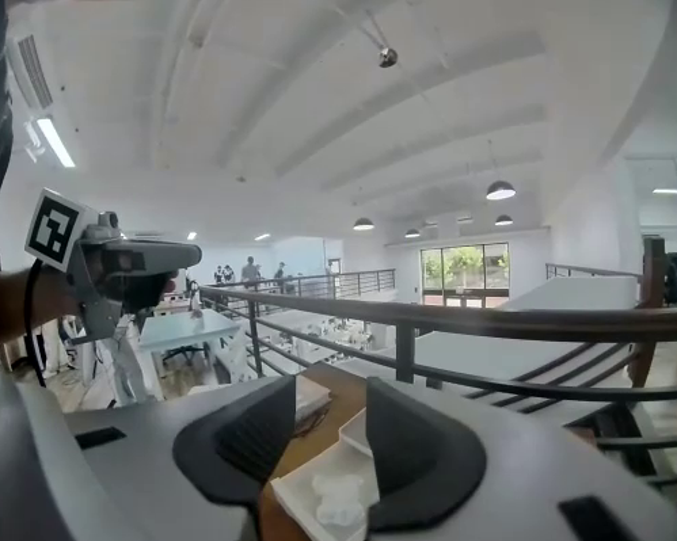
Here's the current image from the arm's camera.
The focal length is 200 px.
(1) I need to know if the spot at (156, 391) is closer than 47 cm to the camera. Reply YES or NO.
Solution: NO
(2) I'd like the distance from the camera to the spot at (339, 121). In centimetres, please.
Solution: 334.7 cm or so.
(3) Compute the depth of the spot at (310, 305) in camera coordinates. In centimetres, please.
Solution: That's 107.2 cm.
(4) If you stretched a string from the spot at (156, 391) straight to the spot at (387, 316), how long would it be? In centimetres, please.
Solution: Straight line: 175.2 cm.
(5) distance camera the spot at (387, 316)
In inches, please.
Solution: I'd say 28.8 in.
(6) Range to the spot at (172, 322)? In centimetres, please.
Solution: Looks like 165.0 cm.
